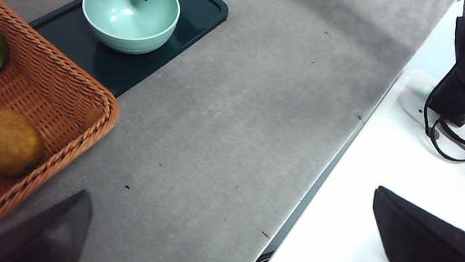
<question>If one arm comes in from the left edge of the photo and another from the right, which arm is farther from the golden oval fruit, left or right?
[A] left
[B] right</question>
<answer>B</answer>
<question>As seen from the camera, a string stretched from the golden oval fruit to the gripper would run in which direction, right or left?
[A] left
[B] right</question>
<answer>B</answer>
